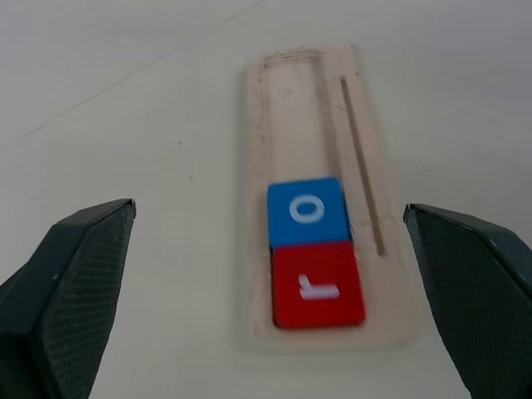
**How wide is the wooden tray where the fingers would close on it?
A) 2.5 centimetres B) 1.6 centimetres C) 6.8 centimetres D) 4.2 centimetres**
C

**Camera distance of the wooden tray?
A) 12.1 centimetres B) 23.0 centimetres**
B

